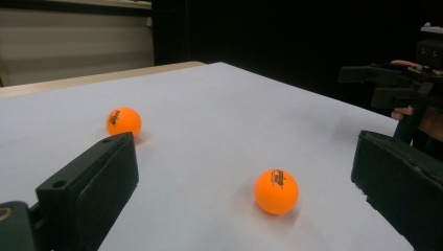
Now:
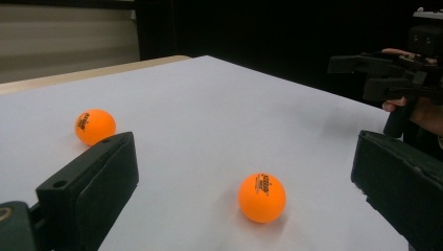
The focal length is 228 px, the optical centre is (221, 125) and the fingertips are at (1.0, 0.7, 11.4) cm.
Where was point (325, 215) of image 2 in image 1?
[334, 211]
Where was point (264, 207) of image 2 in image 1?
[279, 199]
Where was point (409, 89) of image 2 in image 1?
[415, 98]
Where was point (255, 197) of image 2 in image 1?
[271, 189]
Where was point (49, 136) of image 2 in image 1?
[82, 130]
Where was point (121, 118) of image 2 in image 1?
[146, 117]
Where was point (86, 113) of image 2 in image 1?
[117, 110]
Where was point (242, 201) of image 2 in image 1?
[258, 193]
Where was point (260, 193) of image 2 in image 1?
[275, 186]
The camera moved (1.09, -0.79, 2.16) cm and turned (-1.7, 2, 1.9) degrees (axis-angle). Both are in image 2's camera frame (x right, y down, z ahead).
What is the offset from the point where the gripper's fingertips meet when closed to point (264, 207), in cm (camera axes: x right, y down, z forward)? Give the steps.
Same point in image 1: (279, 199)
Lens distortion: small
Corrected for the turn = (279, 199) rotated by (1.7, -2, -1.9) degrees = (272, 189)
Parallax in y = 189 - 207 = -18 px
Pixels from centre = 189 - 125 = 64 px
Depth = (focal length · move down - pixels from centre · move ahead) / parallax = (228 · (-0.79) - 64 · 2.16) / (-18) = (-180.12 - 138.24) / (-18) = -318.36 / (-18) = 17.7 cm
Right of the camera = (x - centre x) · depth / focal length = (264 - 221) · 17.7 / 228 = 3.3 cm
Down from the camera = (y - centre y) · depth / focal length = (207 - 125) · 17.7 / 228 = 6.4 cm
From the fingertips = (right, down, depth) - fingertips = (3.3, 6.4, 17.7) - (1.0, 0.7, 11.4) = (2.3, 5.7, 6.3) cm
Between the fingers? no
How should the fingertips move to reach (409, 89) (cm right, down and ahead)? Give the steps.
Same point in image 1: (415, 98)
Lens distortion: small
Corrected for the turn = (415, 98) rotated by (1.7, -2, -1.9) degrees = (401, 86)
Parallax in x = 401 - 409 = -8 px, too small to triangulate
Depth by eye ≈ 23.7 cm
Right of the camera ≈ 19.7 cm
Down from the camera ≈ -3.8 cm
From the fingertips = (right, down, depth) - fingertips = (19.7, -3.8, 23.7) - (1.0, 0.7, 11.4) = (18.7, -4.5, 12.3) cm
Between the fingers? no
